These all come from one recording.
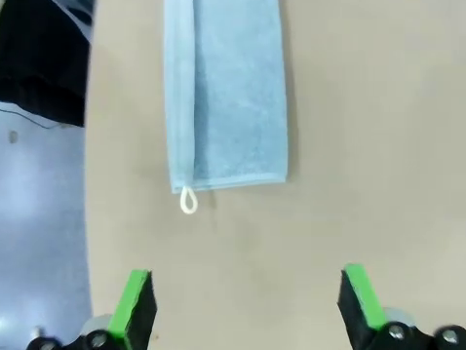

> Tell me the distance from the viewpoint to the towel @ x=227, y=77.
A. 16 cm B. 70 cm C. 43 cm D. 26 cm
C. 43 cm
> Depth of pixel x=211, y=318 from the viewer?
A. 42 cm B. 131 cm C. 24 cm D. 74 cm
A. 42 cm
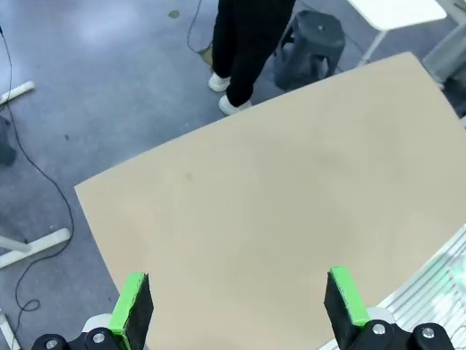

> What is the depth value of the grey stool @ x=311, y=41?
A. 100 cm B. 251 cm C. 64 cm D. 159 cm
D. 159 cm
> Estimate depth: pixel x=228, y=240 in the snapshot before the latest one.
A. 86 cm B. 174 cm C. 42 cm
C. 42 cm
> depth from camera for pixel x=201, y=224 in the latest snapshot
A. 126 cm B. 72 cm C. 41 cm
B. 72 cm
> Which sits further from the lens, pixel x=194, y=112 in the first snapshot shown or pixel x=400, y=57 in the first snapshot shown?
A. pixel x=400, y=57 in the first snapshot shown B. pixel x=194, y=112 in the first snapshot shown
B. pixel x=194, y=112 in the first snapshot shown
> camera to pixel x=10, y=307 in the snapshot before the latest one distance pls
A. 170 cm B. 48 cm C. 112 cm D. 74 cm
A. 170 cm
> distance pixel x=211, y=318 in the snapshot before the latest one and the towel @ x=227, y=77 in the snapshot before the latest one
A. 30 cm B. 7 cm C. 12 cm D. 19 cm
A. 30 cm
